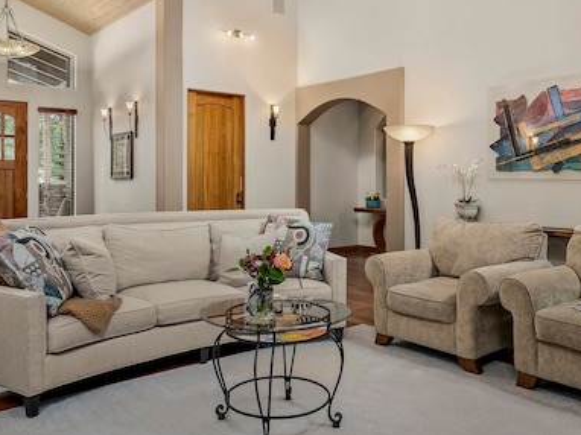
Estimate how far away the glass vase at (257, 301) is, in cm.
264.1
